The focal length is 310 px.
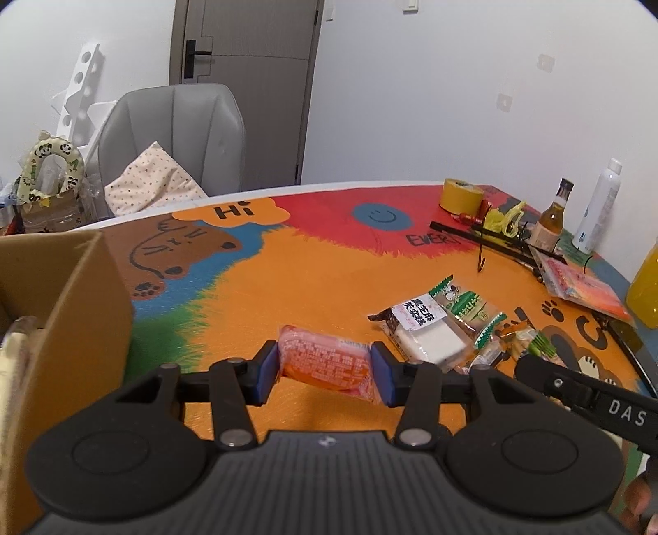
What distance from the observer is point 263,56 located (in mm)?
1448

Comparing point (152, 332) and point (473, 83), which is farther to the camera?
point (473, 83)

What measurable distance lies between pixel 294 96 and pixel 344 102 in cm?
45.0

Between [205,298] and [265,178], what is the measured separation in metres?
1.85

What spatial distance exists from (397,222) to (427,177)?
74.9 cm

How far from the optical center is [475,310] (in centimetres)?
27.7

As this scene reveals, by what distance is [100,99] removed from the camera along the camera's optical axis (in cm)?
112.4

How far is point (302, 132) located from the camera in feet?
6.18

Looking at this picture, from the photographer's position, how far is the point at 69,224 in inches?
45.21

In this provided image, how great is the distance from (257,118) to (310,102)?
0.35 meters

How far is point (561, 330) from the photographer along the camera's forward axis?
30.1 centimetres

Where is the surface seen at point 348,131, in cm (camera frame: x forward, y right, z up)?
(147.4, 11.6, 75.1)

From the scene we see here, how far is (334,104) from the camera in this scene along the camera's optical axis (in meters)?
1.52

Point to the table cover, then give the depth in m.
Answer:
(313, 264), 0.343 m

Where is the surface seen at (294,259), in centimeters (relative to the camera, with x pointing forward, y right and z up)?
(34.4, -3.6, 1.8)

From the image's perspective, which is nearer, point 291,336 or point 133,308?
point 291,336

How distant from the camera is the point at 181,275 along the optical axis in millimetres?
296
